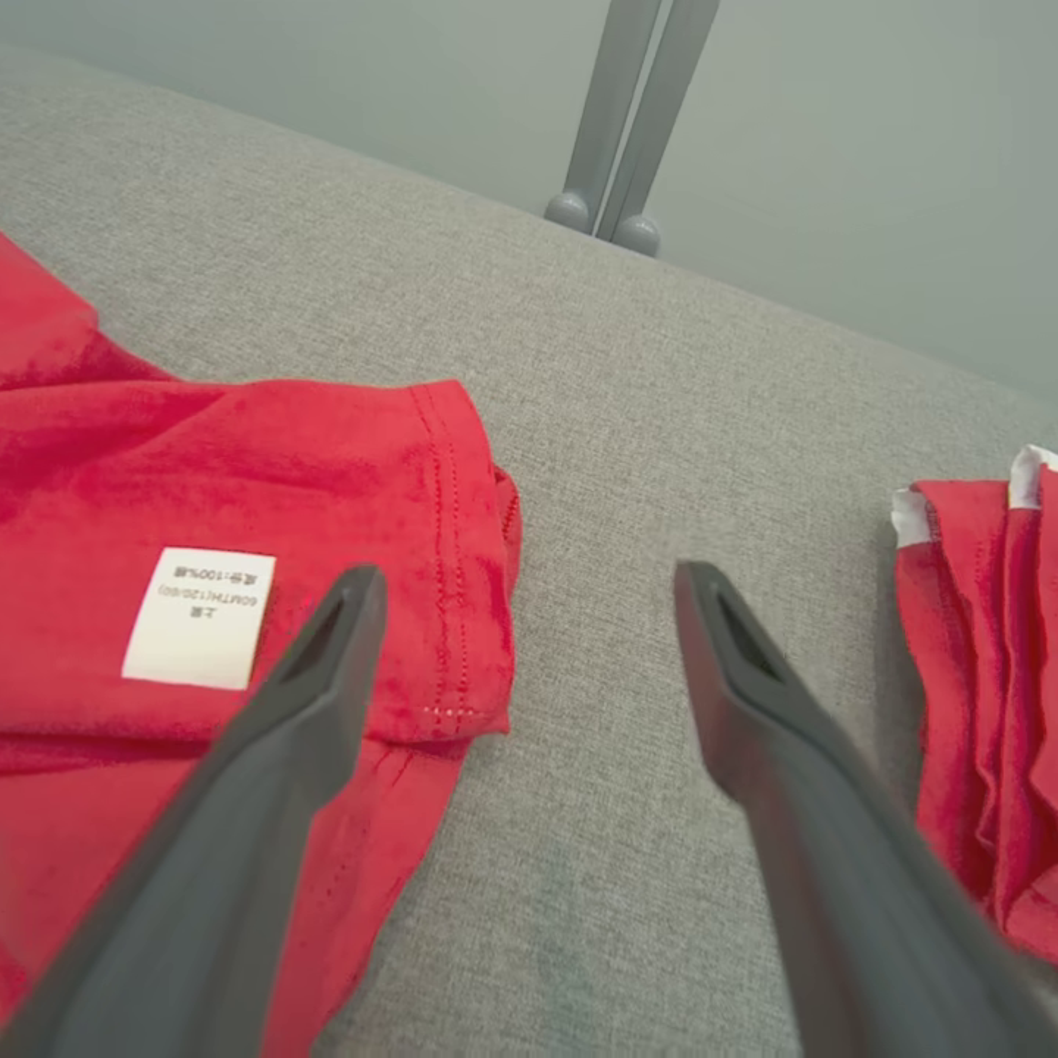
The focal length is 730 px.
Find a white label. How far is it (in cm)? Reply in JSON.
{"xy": [204, 600], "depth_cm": 16.3}
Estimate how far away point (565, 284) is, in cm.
33.7
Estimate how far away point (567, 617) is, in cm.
22.2
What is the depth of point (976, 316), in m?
0.63
